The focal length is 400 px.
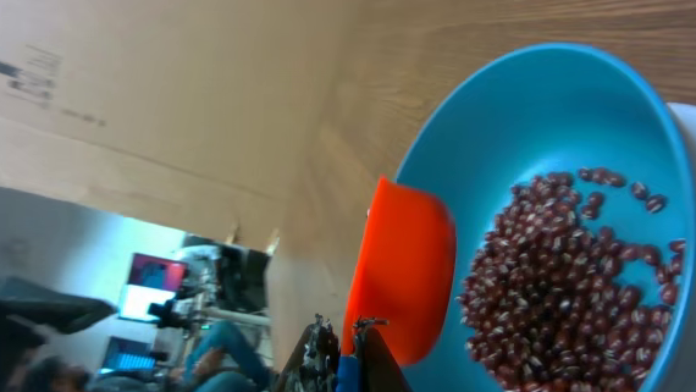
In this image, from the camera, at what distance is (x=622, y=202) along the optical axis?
168mm

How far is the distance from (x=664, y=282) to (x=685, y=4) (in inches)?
6.50

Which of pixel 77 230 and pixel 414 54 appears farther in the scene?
pixel 77 230

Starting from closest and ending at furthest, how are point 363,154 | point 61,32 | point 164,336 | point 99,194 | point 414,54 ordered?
point 414,54 < point 363,154 < point 61,32 < point 99,194 < point 164,336

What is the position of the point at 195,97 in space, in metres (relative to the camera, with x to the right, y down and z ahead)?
(-0.330, -0.215, 0.867)

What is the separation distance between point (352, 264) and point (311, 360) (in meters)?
0.457

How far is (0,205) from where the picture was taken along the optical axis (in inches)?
117.10

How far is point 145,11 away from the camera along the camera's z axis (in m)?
0.776

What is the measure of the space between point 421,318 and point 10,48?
97.6 cm

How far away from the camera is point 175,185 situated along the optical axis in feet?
3.095

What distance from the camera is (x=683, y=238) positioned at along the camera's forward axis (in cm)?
14.2

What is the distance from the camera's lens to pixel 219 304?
3435 millimetres

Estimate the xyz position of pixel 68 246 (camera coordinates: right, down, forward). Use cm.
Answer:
(-223.7, 40.3, 318.6)

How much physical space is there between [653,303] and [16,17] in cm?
100.7

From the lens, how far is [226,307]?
139.59 inches

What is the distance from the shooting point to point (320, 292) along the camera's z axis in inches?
23.85

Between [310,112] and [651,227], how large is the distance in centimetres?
83.5

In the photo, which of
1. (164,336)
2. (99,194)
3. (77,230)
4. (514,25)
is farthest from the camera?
(77,230)

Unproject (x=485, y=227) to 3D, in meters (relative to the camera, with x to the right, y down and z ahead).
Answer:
(0.083, 0.019, 0.237)

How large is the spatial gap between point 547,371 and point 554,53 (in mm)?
131

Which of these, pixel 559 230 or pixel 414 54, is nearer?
pixel 559 230

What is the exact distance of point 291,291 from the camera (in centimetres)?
75.9

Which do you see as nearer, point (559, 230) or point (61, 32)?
point (559, 230)
